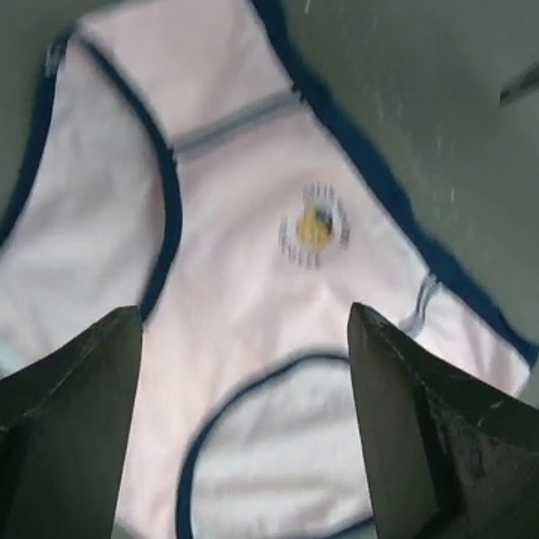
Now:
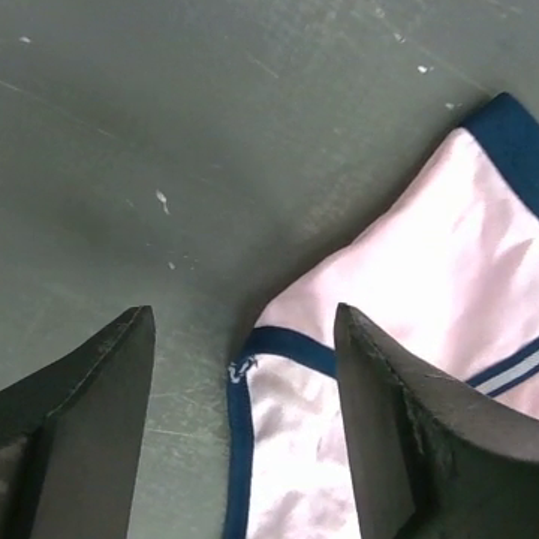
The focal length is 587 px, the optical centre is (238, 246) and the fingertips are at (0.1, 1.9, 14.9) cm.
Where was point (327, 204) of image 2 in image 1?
out of view
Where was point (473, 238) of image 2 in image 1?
[224, 31]
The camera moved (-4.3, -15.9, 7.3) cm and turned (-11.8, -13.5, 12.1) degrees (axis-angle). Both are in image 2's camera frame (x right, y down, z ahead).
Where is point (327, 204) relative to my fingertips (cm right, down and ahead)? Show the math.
Match in image 1: out of view, so can't triangulate
Depth ≈ 16.9 cm
Right of the camera = (x - centre x) · depth / focal length = (327 - 238) · 16.9 / 587 = 2.6 cm
Down from the camera = (y - centre y) · depth / focal length = (204 - 246) · 16.9 / 587 = -1.2 cm
From the fingertips = (right, down, depth) - fingertips = (2.6, -1.2, 16.9) - (0.1, 1.9, 14.9) = (2.5, -3.1, 2.0) cm
Is that point where the fingertips would close? no
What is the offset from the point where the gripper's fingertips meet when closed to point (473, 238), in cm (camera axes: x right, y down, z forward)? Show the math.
Match in image 1: (224, 31)
Lens distortion: small
With the camera's turn undone = (224, 31) rotated by (11.8, 13.5, -12.1) degrees = (305, -130)
Disparity in y = -130 - 238 = -368 px
Pixels from centre = -130 - 246 = -376 px
Depth = (focal length · move down - pixels from centre · move ahead) / disparity = (587 · (-15.9) - (-376) · 7.3) / (-368) = (-9333.3 - (-2744.8)) / (-368) = -6588.5 / (-368) = 17.9 cm
Right of the camera = (x - centre x) · depth / focal length = (473 - 238) · 17.9 / 587 = 7.2 cm
Down from the camera = (y - centre y) · depth / focal length = (238 - 246) · 17.9 / 587 = -0.2 cm
From the fingertips = (right, down, depth) - fingertips = (7.2, -0.2, 17.9) - (0.1, 1.9, 14.9) = (7.1, -2.1, 3.0) cm
Is that point where the fingertips would close? no
